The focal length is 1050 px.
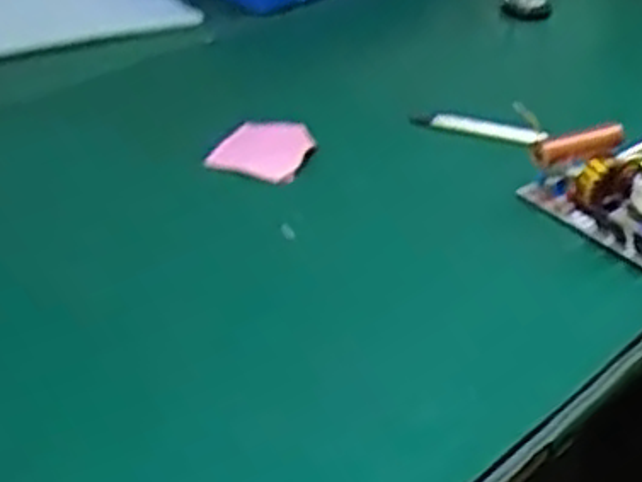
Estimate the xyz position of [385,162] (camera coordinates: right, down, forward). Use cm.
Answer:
(6.0, -7.1, 97.7)

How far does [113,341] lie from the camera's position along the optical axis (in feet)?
3.366

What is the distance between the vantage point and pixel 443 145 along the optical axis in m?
1.012

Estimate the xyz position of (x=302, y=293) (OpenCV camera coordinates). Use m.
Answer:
(-0.016, 0.049, 0.970)

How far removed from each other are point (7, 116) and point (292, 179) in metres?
0.279

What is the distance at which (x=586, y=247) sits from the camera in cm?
89.8

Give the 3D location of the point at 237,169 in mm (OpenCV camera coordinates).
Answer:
(-75, -65, 1005)

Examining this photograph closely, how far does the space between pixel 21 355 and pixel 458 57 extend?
29.24 inches

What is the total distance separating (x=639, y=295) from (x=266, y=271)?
33.5cm

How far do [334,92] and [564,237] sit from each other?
1.732 feet

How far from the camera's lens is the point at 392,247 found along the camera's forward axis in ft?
3.159

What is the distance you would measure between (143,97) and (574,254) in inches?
17.58

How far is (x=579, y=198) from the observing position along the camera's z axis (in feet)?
3.041

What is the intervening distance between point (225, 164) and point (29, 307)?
0.217 meters

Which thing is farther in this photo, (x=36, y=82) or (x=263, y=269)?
(x=36, y=82)

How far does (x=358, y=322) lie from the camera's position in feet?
3.221

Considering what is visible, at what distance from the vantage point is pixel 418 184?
969 mm

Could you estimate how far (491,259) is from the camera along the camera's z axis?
3.130 feet

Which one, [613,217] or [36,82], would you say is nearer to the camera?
[613,217]

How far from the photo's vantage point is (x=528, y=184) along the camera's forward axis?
0.964 metres
